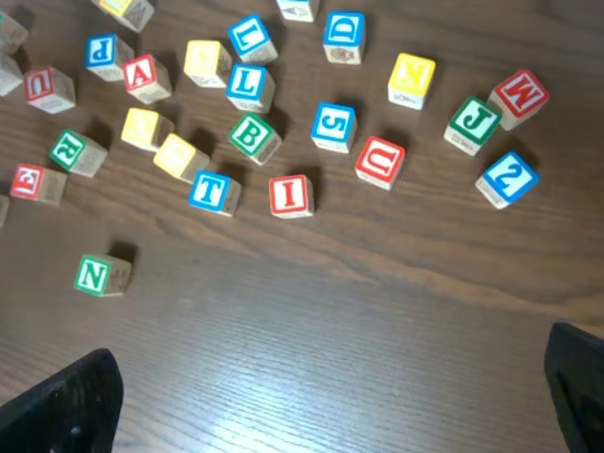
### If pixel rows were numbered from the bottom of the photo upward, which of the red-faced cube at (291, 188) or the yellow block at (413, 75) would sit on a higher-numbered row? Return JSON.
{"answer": "the yellow block"}

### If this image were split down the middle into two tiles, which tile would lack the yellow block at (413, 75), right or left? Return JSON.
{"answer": "left"}

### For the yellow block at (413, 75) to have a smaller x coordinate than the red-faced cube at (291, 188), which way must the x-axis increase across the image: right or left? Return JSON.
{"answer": "left"}

